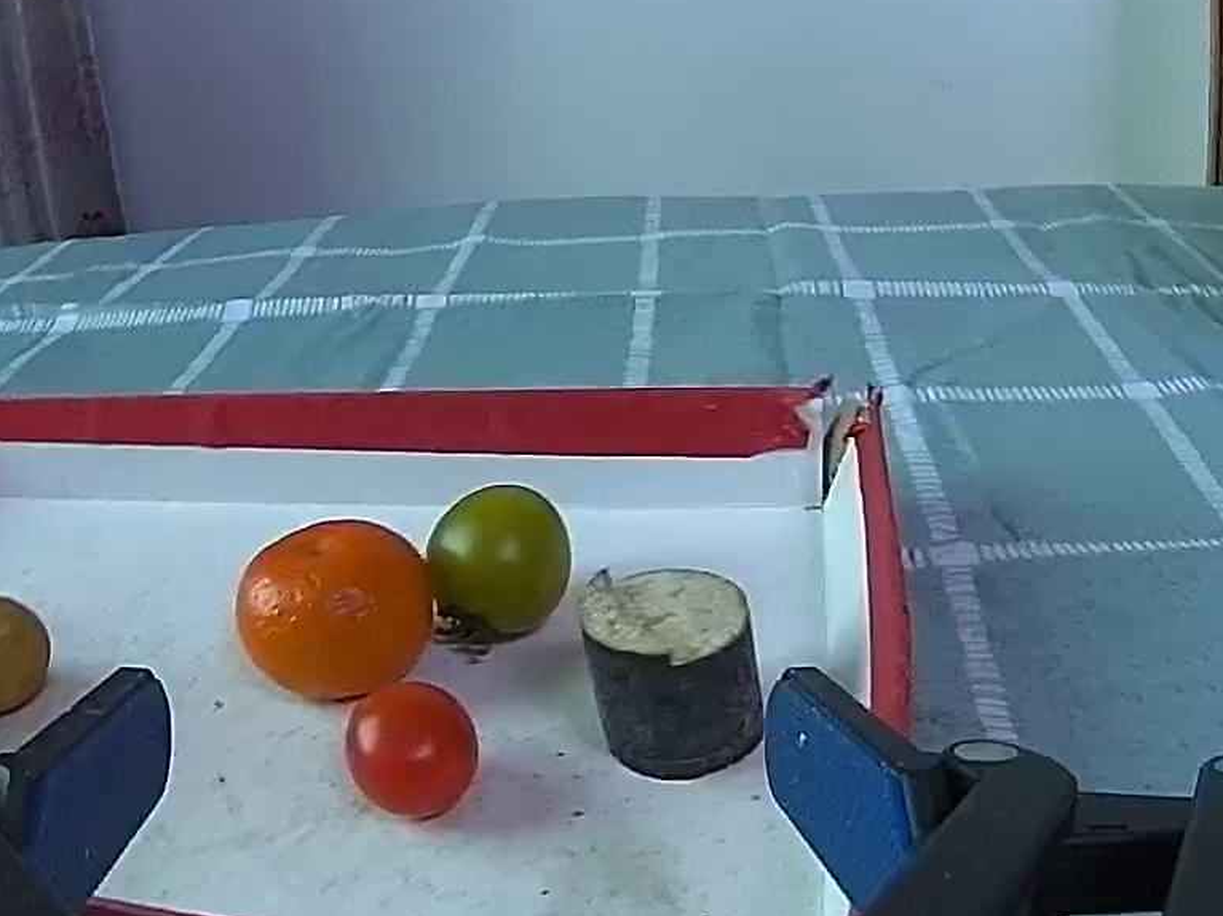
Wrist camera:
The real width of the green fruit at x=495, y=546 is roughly 33 mm.
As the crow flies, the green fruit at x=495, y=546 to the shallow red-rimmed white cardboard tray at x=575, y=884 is 87 mm.
